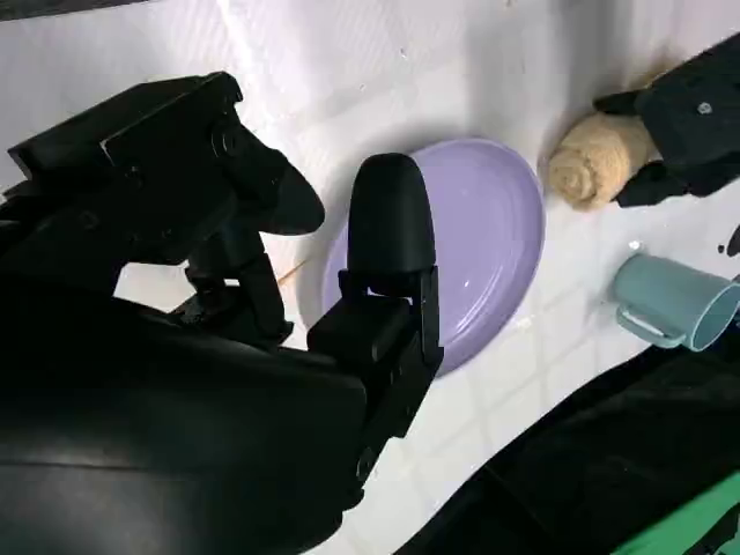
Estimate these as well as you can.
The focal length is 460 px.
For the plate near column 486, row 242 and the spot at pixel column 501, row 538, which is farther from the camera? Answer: The more distant is the spot at pixel column 501, row 538.
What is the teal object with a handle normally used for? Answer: Holding drinks
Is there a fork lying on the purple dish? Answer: No, there is no fork lying on the purple dish.
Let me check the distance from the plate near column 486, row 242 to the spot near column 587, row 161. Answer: It comes to 8.9 cm.
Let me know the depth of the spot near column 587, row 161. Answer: Looks like 31.3 cm.
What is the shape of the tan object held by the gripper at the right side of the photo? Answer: The tan object is roughly cylindrical, like a roll.
